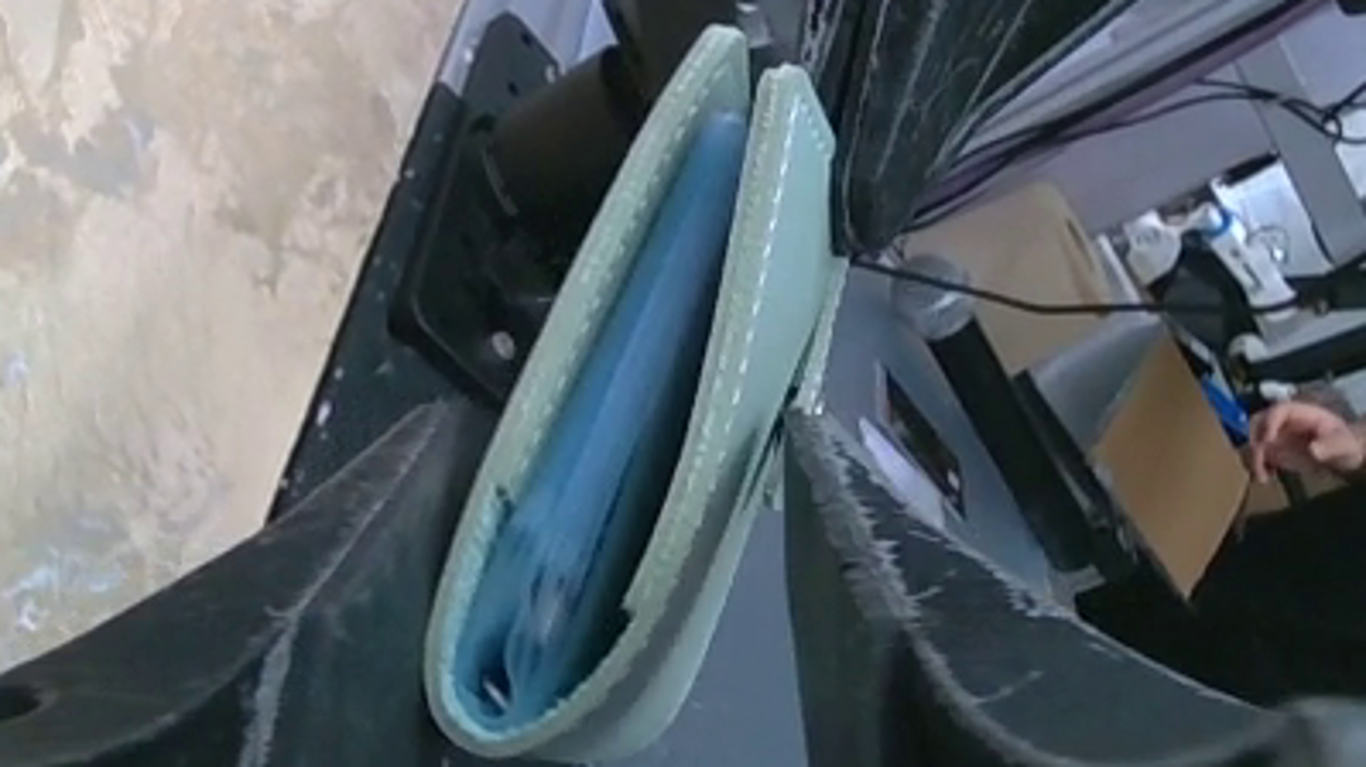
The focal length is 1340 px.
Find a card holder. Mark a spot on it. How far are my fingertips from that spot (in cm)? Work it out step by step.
Where the fingertips would meet: pixel (622, 440), depth: about 14.8 cm
Card holder: pixel (631, 457), depth: about 13.1 cm
Ahead = object depth - fingertip depth = 13.1 - 14.8 = -1.7 cm
Right of the fingertips: about 0.2 cm
Down from the fingertips: about -0.1 cm
Distance = sqrt(ahead^2 + right^2 + down^2) = sqrt((-1.7)^2 + 0.2^2 + (-0.1)^2) = 1.7 cm
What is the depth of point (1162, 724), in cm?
6.8
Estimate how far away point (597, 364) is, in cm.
13.4
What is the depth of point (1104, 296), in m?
0.912
